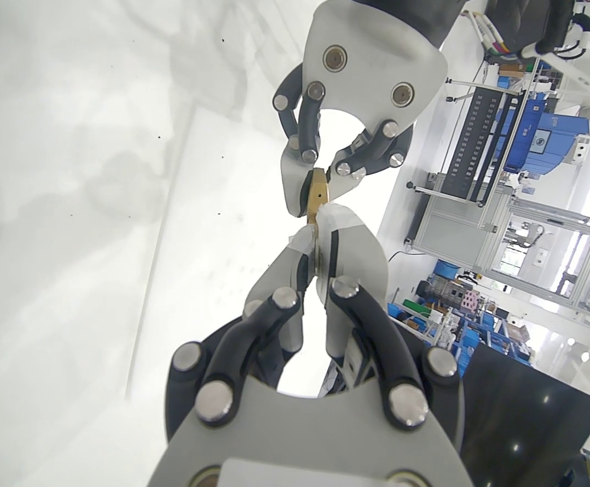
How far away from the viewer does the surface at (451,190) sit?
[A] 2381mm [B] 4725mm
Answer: [A] 2381mm
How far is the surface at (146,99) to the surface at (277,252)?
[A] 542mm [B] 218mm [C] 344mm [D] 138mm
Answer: [B] 218mm
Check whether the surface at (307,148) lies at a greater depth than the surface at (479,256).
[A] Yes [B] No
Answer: [B] No
